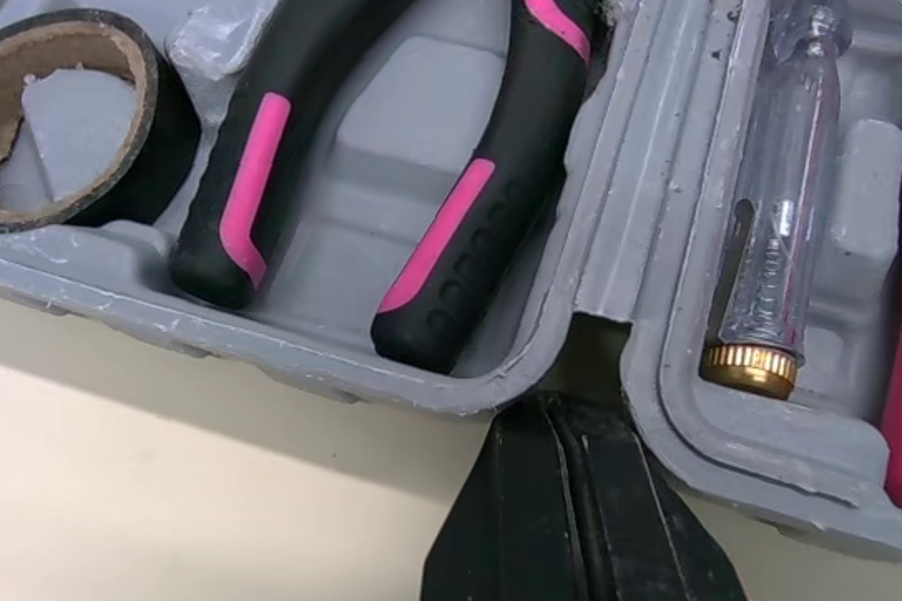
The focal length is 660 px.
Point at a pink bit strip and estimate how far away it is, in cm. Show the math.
Pixel: (474, 180)
Edges: (392, 310), (485, 160)
Span in the image = √((485 − 392)² + (310 − 160)²) = 176 px
Real span ≈ 2.6 cm
Depth = focal length × real span / span in the image = 660 × 2.6 / 176 = 9.8 cm
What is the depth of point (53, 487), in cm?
10.0
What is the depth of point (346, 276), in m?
0.104
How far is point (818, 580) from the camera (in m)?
0.094
